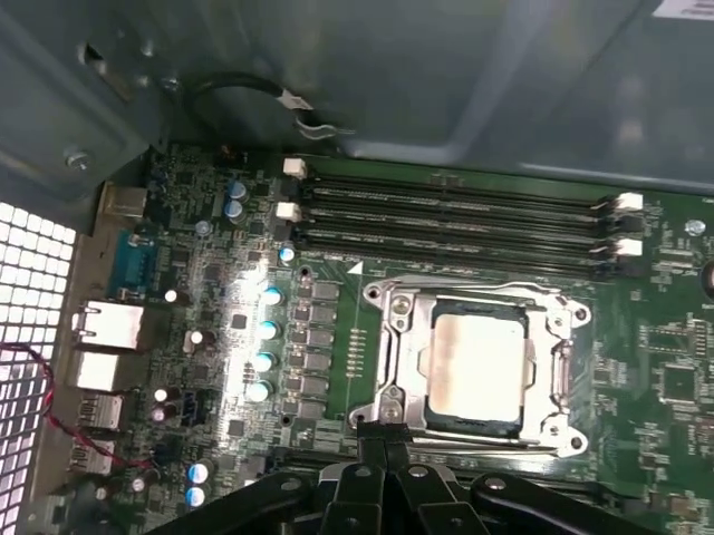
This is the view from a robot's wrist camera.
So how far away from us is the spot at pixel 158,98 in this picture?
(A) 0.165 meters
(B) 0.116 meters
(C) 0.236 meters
A
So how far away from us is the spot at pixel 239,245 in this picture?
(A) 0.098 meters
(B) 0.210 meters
B
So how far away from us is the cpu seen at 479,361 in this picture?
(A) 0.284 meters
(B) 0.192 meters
B
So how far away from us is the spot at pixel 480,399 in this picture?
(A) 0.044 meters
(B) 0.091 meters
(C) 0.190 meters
C
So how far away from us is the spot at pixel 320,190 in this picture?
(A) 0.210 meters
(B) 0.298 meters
A
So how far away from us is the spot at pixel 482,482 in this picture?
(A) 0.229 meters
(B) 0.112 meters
B
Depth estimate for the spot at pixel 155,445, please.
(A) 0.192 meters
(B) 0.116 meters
A
